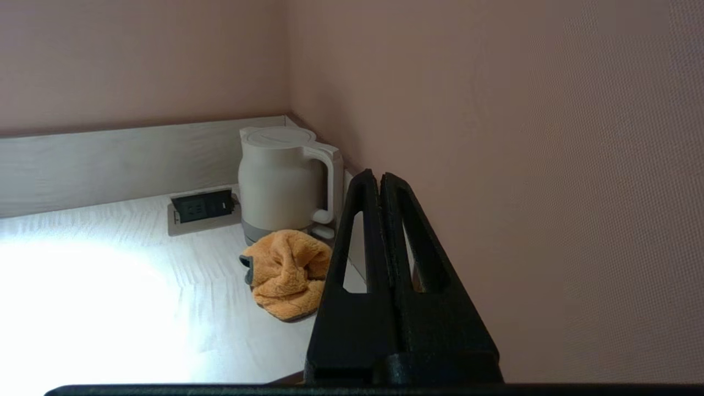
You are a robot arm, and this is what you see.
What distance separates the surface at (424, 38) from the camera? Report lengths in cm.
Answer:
35.5 centimetres
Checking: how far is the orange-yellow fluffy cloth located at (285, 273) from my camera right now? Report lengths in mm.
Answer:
468 millimetres
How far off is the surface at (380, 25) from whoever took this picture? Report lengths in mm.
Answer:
420 millimetres
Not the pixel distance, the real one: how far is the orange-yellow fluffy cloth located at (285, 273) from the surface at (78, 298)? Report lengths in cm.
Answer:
30.1 centimetres
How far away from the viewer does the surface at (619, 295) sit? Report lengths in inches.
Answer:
9.1 inches
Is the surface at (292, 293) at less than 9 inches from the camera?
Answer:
no
